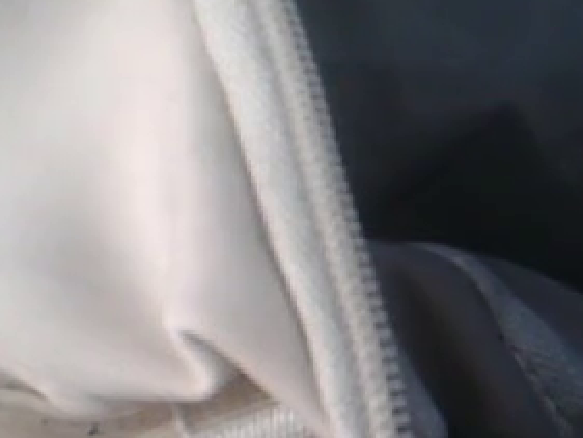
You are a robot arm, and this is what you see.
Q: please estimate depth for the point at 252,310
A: ~10.0 centimeters
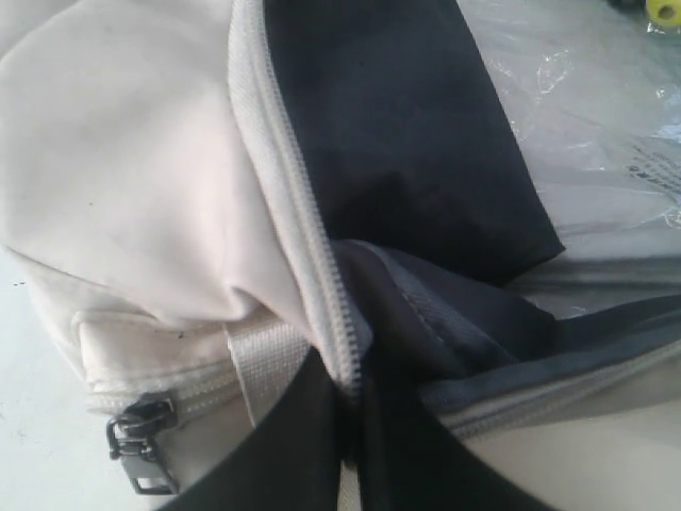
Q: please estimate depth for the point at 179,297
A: ~10.9 centimeters
